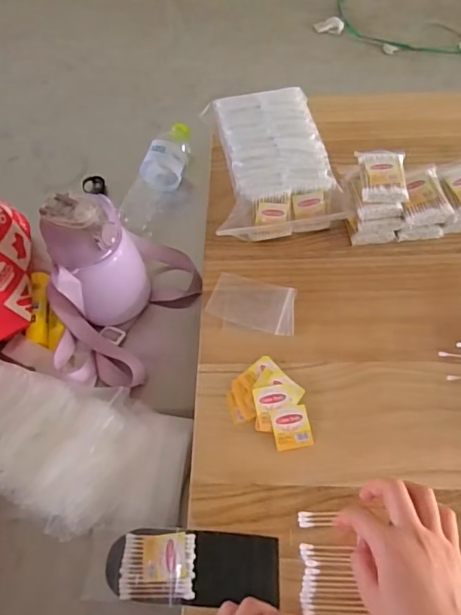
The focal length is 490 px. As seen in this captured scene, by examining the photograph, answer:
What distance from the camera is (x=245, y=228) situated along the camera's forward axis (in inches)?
24.94

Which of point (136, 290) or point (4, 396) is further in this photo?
point (136, 290)

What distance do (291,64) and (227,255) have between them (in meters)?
1.312

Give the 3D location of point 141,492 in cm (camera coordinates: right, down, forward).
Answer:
(-9.4, 19.5, 51.8)

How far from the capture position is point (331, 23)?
5.887 ft

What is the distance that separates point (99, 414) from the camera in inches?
21.48

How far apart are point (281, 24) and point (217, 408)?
1758mm

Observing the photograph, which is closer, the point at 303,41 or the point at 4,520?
the point at 4,520

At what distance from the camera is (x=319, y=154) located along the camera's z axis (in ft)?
2.079

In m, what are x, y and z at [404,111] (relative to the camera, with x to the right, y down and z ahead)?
(0.286, -0.322, 0.804)

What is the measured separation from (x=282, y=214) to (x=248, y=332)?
16.0cm

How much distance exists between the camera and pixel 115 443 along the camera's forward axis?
533mm

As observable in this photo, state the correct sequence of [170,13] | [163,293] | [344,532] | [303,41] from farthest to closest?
1. [170,13]
2. [303,41]
3. [163,293]
4. [344,532]

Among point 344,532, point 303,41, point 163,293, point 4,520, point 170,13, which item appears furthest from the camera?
point 170,13

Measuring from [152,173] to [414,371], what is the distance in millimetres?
477

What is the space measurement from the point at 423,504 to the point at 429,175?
410mm

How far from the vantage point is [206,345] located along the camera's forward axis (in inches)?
22.77

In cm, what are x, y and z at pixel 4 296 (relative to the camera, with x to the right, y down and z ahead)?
(-27.6, -1.3, 60.1)

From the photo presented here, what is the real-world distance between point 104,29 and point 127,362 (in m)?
1.773

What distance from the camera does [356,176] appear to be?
24.96 inches

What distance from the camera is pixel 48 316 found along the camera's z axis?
0.644 m

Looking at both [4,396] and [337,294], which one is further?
[337,294]

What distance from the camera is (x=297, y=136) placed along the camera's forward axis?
65.0 cm
